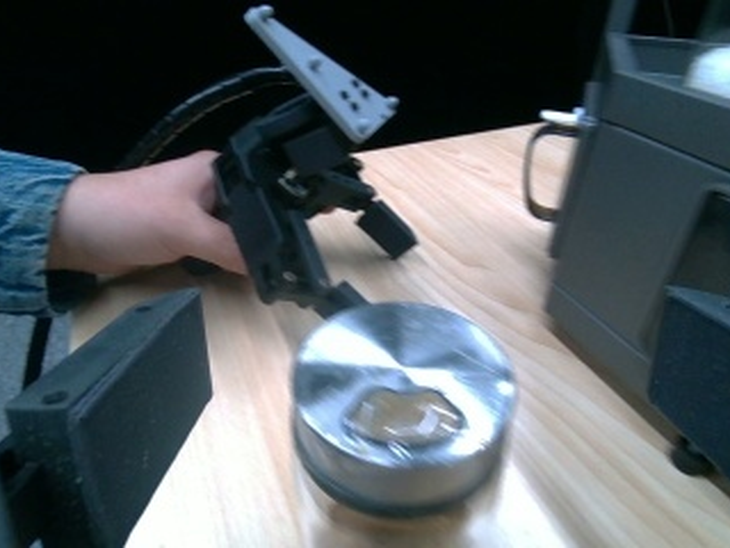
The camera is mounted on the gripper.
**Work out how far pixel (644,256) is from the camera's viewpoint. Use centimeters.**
Roughly 18 cm

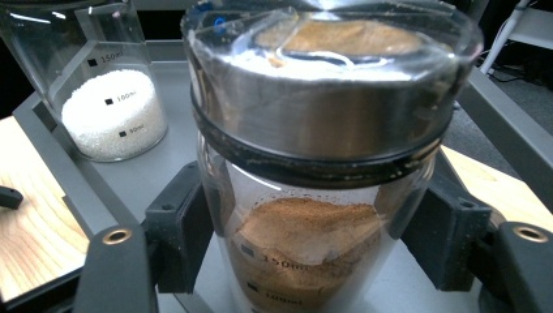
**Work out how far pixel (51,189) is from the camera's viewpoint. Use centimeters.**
Roughly 29 cm

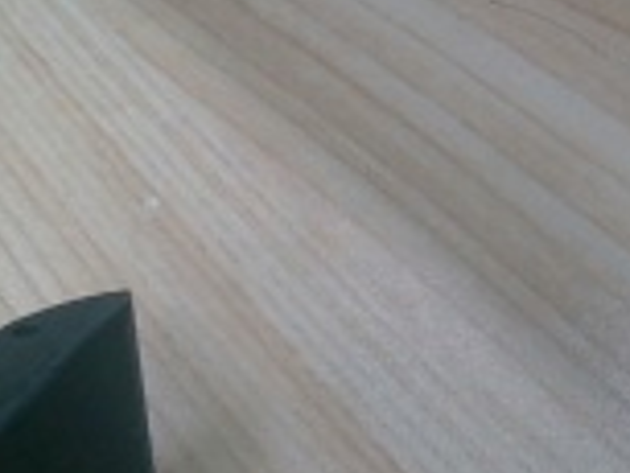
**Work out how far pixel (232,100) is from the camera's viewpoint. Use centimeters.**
Roughly 14 cm

